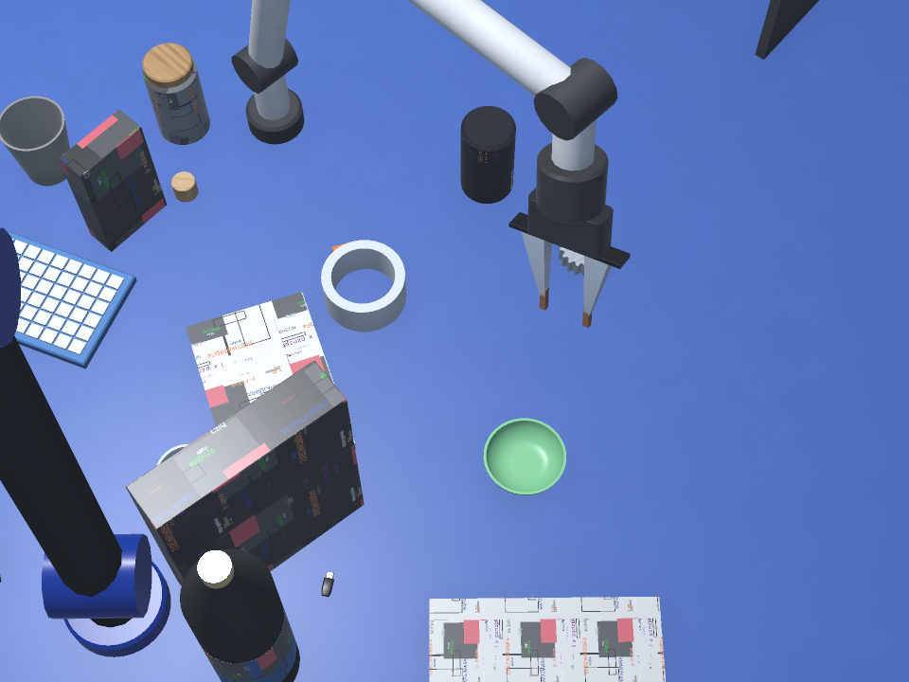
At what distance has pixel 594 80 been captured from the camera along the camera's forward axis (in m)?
1.36

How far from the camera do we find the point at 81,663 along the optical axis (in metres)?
1.53

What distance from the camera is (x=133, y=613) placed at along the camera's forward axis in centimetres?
143.9

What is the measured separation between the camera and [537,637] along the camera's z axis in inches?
59.41

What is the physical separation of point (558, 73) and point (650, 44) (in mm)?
597

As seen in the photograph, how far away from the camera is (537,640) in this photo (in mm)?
1508

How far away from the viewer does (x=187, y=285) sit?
1.75 metres

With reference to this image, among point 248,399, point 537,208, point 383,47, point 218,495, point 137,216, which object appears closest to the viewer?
point 218,495

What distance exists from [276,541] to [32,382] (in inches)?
17.69

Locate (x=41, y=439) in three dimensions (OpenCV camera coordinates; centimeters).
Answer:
(-33.9, 8.0, 117.2)

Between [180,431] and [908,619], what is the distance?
0.84 meters

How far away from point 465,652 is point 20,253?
2.416 feet

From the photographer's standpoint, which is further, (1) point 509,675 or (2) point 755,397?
(2) point 755,397

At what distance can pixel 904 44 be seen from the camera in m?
1.91

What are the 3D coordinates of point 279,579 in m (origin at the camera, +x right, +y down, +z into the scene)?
(-0.192, 0.262, 1.571)

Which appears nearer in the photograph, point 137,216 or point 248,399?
point 248,399

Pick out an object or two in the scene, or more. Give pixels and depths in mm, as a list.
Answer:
- box (114, 180): 1678 mm

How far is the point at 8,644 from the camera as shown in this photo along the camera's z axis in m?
1.54
